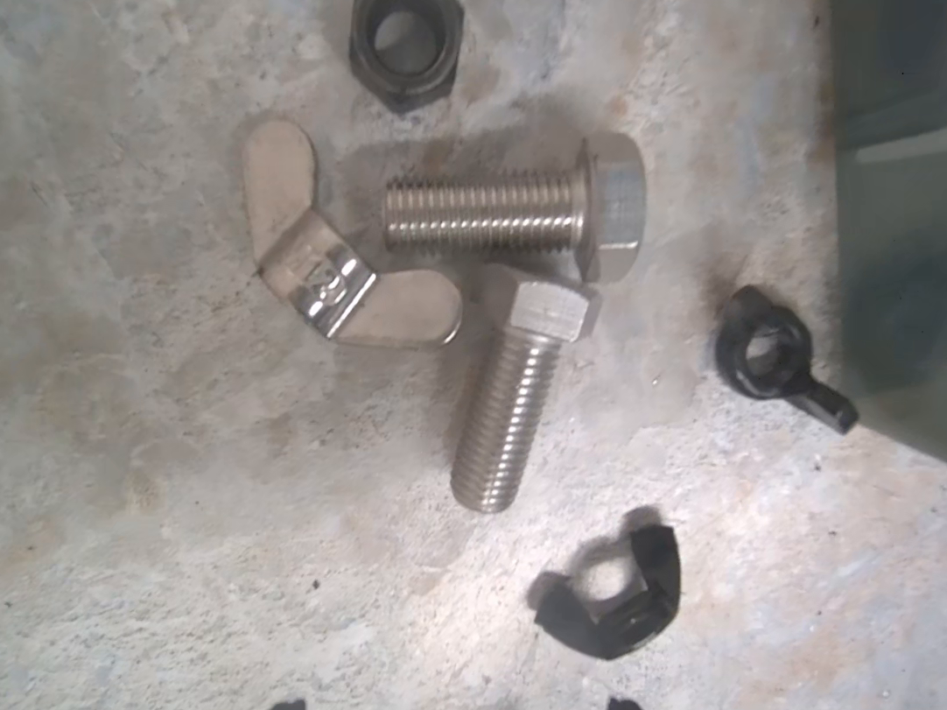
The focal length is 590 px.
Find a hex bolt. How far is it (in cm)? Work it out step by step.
Position in the image: (580, 209)
Edge pixels: (384, 215), (645, 205)
Apparent size = √((645 - 384)² + (215 - 205)²) = 261 px
True size ≈ 5.1 cm
Distance = focal length × true size / apparent size = 590 × 5.1 / 261 = 11.5 cm
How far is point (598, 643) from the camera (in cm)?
14.6
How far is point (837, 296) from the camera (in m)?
0.14
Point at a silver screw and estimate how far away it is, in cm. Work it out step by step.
Position in the image: (545, 311)
Edge pixels: (480, 512), (543, 278)
Apparent size = √((543 - 480)² + (512 - 278)²) = 242 px
True size ≈ 5.1 cm
Distance = focal length × true size / apparent size = 590 × 5.1 / 242 = 12.4 cm
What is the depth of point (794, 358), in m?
0.14
